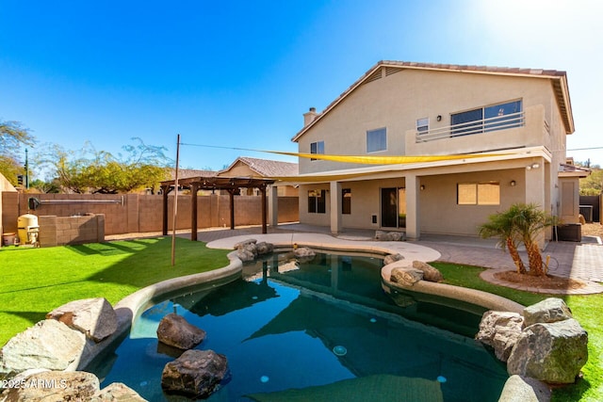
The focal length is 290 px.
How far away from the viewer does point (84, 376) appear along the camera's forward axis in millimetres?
2914

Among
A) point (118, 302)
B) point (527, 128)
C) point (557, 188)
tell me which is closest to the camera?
point (118, 302)

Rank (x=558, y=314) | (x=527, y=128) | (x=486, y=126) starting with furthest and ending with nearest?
(x=486, y=126) > (x=527, y=128) > (x=558, y=314)

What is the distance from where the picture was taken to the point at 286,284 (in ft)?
25.1

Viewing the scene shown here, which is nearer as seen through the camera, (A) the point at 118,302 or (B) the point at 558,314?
(B) the point at 558,314

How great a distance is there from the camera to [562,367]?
2975mm

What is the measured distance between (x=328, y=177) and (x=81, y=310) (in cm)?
1074

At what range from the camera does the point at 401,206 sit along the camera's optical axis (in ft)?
48.4

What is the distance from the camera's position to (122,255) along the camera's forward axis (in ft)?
30.2

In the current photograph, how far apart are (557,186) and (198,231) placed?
1896 cm

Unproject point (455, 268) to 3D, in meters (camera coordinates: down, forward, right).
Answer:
(1.75, 7.40, 3.97)

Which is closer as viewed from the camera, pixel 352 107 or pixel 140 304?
pixel 140 304

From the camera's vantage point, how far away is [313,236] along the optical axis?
43.9 ft

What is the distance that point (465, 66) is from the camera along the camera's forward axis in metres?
11.8

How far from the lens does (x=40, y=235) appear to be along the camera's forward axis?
34.6 feet

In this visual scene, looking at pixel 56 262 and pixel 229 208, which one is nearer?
pixel 56 262

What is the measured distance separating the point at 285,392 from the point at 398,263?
5408mm

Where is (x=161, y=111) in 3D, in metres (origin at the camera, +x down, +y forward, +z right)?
(-6.80, 21.81, -10.63)

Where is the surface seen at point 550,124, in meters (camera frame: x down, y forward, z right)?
(-2.95, 11.09, 9.63)

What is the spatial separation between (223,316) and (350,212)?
1229 centimetres

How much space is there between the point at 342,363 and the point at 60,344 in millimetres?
3617

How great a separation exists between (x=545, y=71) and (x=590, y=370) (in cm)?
1090

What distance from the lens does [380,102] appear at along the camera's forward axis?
14727 millimetres
